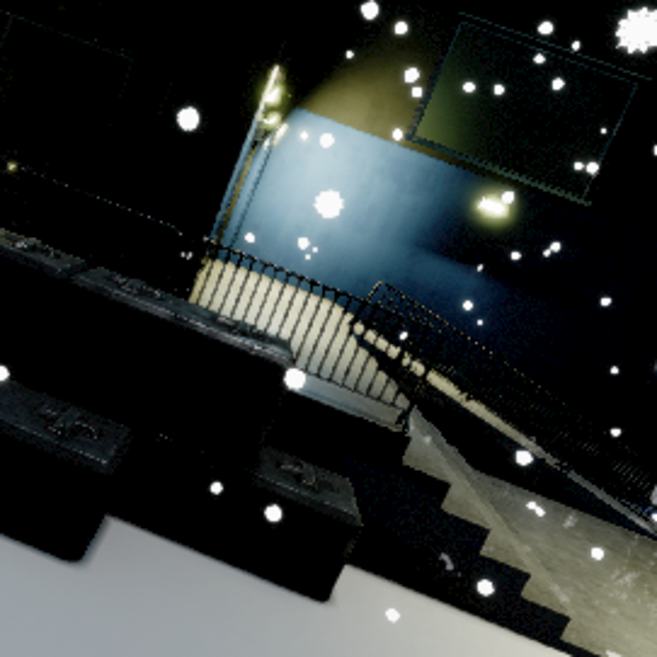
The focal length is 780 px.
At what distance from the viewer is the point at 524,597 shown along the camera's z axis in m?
7.77

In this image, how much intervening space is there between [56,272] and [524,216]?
1293cm

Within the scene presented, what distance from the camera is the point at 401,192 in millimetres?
17015

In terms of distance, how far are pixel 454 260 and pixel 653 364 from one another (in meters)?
4.56

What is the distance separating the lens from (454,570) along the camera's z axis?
767 centimetres

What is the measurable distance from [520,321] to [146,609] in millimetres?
13554

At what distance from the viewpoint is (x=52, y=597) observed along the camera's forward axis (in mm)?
4828

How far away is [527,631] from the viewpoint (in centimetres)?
781

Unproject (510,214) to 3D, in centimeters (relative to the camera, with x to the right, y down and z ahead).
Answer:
(353, -234, 1726)

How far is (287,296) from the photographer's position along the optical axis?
14.7 metres

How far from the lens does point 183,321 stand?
242 inches

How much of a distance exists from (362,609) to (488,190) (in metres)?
11.9

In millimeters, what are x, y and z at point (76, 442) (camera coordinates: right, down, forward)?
(-1844, 834, 5383)

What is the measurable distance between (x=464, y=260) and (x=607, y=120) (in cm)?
386

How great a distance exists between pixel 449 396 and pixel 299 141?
20.7 ft

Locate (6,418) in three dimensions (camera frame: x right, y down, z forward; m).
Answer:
(-2.33, 0.65, 5.23)

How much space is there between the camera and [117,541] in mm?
5965

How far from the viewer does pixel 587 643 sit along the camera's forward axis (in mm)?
8040
